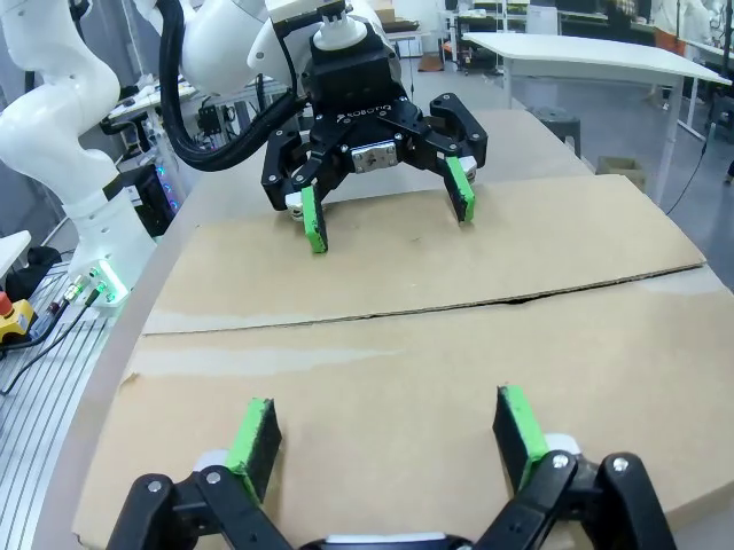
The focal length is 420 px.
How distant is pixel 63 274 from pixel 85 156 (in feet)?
1.312

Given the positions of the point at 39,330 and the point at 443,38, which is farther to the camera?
the point at 443,38

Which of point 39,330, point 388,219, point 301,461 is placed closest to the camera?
point 301,461

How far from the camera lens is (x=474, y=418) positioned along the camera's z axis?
15.3 centimetres

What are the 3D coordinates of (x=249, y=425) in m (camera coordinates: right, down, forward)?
(-0.037, 0.044, 0.120)

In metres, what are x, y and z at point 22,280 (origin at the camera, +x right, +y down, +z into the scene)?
(-1.040, -0.012, 0.940)

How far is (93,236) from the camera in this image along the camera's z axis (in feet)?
1.840

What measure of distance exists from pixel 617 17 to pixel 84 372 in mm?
5713

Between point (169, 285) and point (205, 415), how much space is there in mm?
113

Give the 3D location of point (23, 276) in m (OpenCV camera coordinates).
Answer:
(-1.057, -0.023, 0.960)

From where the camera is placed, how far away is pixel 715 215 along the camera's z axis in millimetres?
1715

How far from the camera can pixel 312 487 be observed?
5.45 inches

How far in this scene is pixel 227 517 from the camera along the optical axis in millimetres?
78

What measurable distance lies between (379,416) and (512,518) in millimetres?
91

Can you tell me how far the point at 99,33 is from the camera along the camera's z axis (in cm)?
285.2

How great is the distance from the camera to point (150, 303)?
40.8cm

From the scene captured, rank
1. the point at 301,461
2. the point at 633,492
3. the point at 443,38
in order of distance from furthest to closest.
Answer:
the point at 443,38 → the point at 301,461 → the point at 633,492

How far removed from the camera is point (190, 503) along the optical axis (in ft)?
0.278

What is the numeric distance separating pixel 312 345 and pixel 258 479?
88 mm

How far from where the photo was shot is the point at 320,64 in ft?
0.837

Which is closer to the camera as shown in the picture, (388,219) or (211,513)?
(211,513)

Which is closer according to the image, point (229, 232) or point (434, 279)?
point (434, 279)

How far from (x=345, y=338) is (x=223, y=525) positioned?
0.403ft
